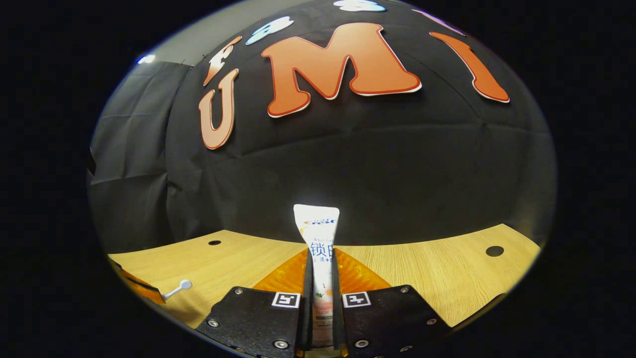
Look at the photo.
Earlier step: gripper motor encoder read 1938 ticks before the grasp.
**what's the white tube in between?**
The gripper's fingers

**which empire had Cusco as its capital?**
The Inca Empire

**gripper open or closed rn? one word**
Closed

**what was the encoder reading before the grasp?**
It read 1938 ticks before the grasp.

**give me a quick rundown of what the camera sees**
A fisheye view shows a gripper with black mounts and orange fingers holding a white tube with Chinese characters on it. Behind it is a light wood surface and a dark cloth backdrop with large letters on it, including an orange U, M and I.

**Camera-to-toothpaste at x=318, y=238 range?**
14.2 cm.

